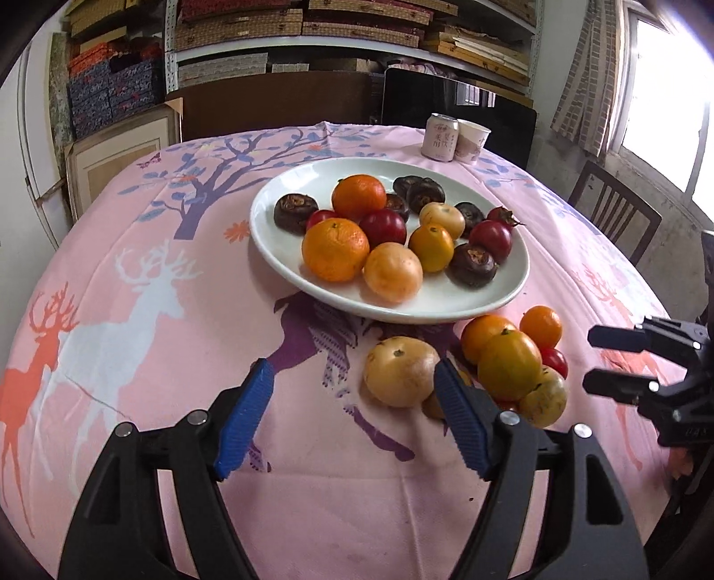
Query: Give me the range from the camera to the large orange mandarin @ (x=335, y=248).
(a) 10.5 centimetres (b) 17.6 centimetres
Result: (b)
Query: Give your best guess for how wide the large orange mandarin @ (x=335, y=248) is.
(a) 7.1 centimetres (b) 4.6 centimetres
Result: (b)
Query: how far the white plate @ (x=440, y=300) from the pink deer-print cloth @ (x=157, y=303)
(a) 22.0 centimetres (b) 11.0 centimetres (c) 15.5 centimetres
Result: (a)
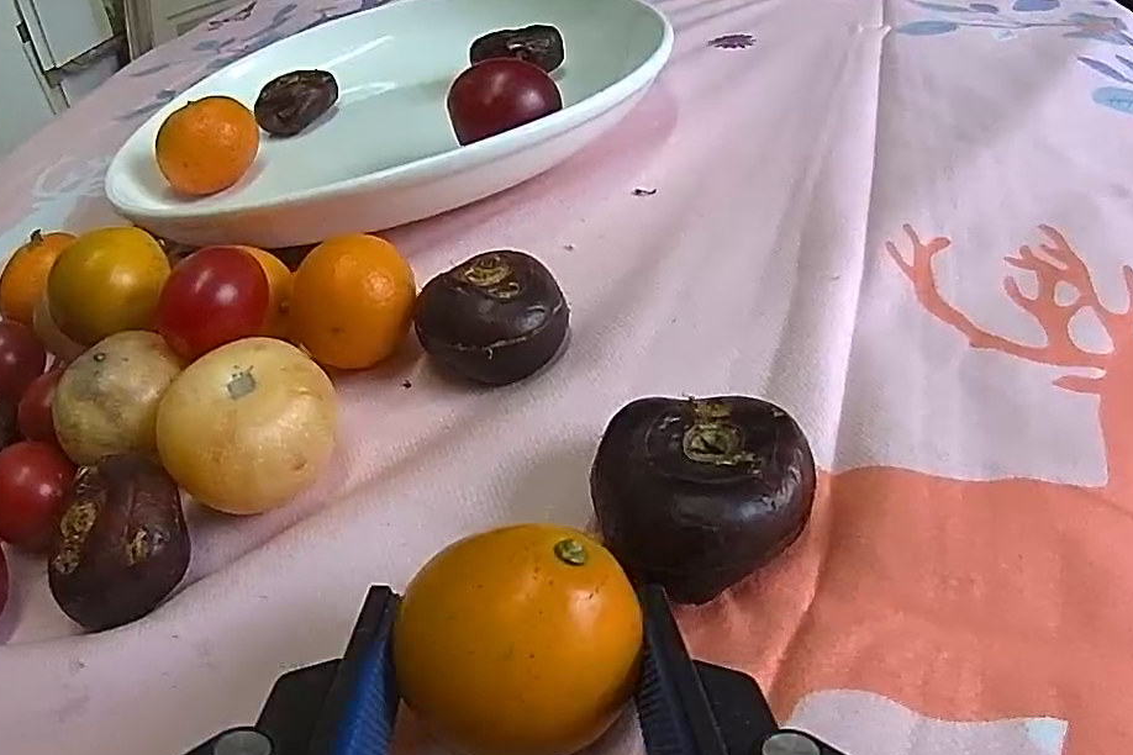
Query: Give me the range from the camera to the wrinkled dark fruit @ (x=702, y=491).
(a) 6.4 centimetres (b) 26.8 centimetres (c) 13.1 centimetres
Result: (c)
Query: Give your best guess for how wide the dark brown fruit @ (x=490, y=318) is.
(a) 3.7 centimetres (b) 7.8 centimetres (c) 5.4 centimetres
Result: (a)
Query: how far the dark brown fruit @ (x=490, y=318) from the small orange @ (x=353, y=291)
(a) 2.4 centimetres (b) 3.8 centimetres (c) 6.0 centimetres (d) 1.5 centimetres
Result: (b)
